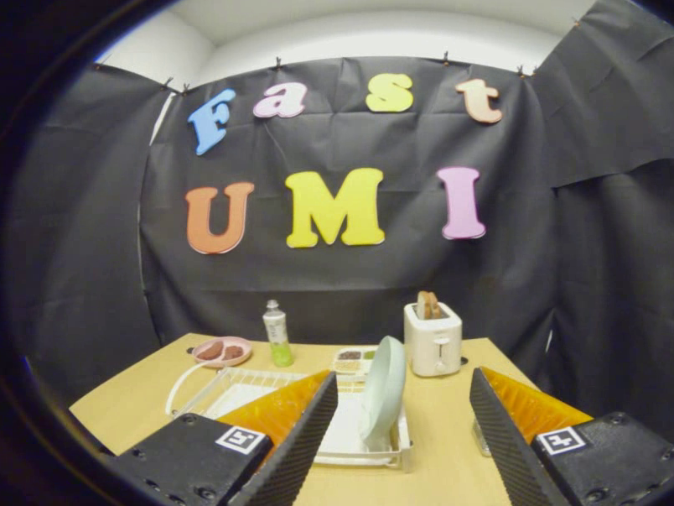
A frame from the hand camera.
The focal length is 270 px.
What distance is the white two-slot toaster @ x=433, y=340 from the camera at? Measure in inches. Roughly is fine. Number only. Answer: 23
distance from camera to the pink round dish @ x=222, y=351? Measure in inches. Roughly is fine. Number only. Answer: 30
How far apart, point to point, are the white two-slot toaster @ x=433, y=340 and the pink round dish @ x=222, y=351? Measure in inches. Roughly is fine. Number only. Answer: 25
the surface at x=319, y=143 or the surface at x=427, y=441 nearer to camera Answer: surface at x=427, y=441
